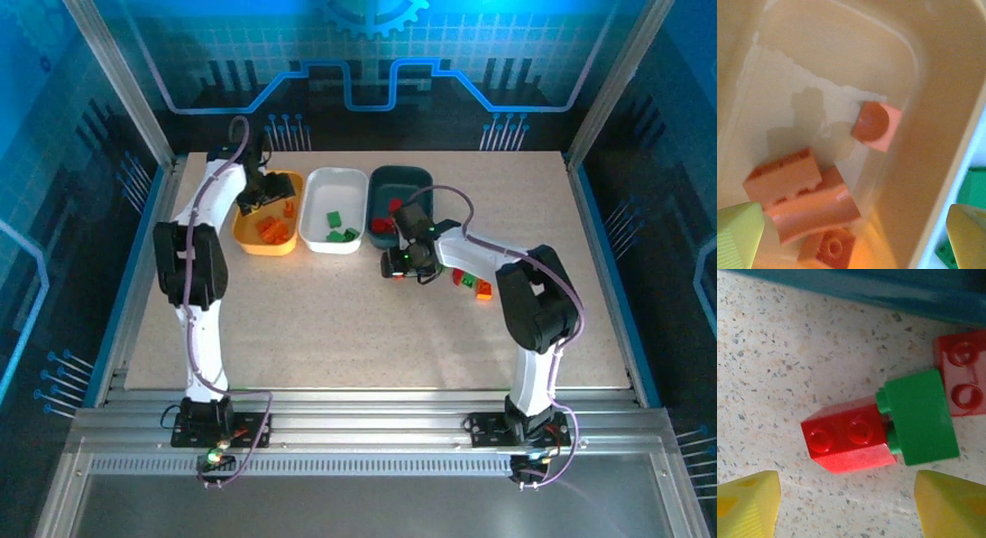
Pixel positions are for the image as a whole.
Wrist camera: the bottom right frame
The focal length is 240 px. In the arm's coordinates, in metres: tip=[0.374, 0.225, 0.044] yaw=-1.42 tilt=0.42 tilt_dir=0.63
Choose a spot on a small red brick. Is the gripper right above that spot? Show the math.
Small red brick: at (845, 443)
Going straight down, the gripper lands at: (851, 470)
Offset right in the picture ≈ 0.000 m
Offset up in the picture ≈ 0.014 m
Picture right, in the arm's axes = (cos(yaw), sin(yaw)) = (cos(-1.42), sin(-1.42)) = (0.150, -0.989)
Picture up, in the arm's axes = (-sin(yaw), cos(yaw)) = (0.989, 0.150)
Move = offset right · picture right + offset up · picture up = 0.000 · (0.150, -0.989) + 0.014 · (0.989, 0.150) = (0.014, 0.002) m
Target = tip + move = (0.374, 0.225) + (0.014, 0.002) = (0.388, 0.227) m
Length of the move = √(0.014² + 0.002²) = 0.014 m
Lined up (within 0.02 m)? 0.014 < 0.02, so yes
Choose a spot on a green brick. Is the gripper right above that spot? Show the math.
Green brick: at (919, 417)
Going straight down, the gripper lands at: (851, 470)
Offset right in the picture ≈ 0.027 m
Offset up in the picture ≈ 0.026 m
Picture right, in the arm's axes = (cos(yaw), sin(yaw)) = (cos(-1.42), sin(-1.42)) = (0.150, -0.989)
Picture up, in the arm's axes = (-sin(yaw), cos(yaw)) = (0.989, 0.150)
Move = offset right · picture right + offset up · picture up = 0.027 · (0.150, -0.989) + 0.026 · (0.989, 0.150) = (0.030, -0.023) m
Target = tip + move = (0.374, 0.225) + (0.030, -0.023) = (0.404, 0.202) m
Length of the move = √(0.030² + (-0.023)²) = 0.038 m
Lined up (within 0.02 m)? 0.038 ≥ 0.02, so no
